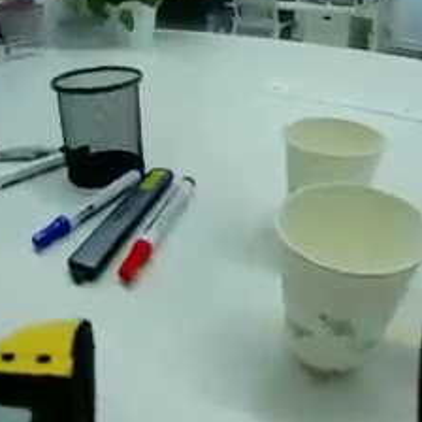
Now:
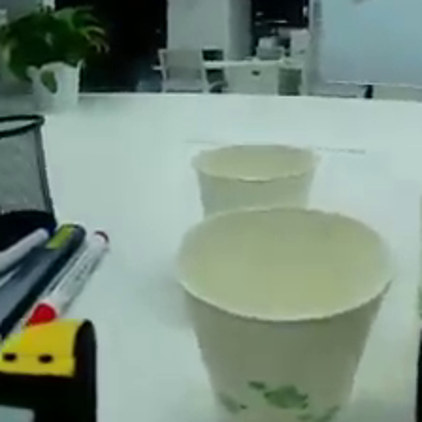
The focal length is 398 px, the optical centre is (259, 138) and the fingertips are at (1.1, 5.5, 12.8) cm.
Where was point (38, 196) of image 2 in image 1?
[133, 142]
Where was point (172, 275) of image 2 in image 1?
[261, 225]
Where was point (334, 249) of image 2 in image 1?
[390, 223]
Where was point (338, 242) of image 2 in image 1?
[394, 218]
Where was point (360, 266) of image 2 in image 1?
[408, 239]
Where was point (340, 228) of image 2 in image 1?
[396, 208]
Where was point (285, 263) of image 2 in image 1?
[350, 227]
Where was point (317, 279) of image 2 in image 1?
[373, 243]
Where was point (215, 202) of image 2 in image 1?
[298, 170]
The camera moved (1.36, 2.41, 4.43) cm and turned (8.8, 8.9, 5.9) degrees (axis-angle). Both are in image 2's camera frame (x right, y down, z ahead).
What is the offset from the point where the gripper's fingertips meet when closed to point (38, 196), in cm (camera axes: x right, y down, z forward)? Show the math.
Same point in image 1: (133, 142)
Lens distortion: too large to triangulate
Estimated depth ~ 28.7 cm
Right of the camera ~ -18.1 cm
Down from the camera ~ 4.8 cm
From the fingertips = (right, down, depth) - fingertips = (-18.1, 4.8, 28.7) - (1.1, 5.5, 12.8) = (-19.2, -0.7, 15.9) cm
Is that point where the fingertips would close? no
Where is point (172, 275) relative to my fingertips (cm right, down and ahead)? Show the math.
Same point in image 1: (261, 225)
Lens distortion: too large to triangulate
Estimated depth ~ 25.5 cm
Right of the camera ~ -6.0 cm
Down from the camera ~ 9.4 cm
From the fingertips = (right, down, depth) - fingertips = (-6.0, 9.4, 25.5) - (1.1, 5.5, 12.8) = (-7.1, 3.9, 12.7) cm
Is that point where the fingertips would close? no
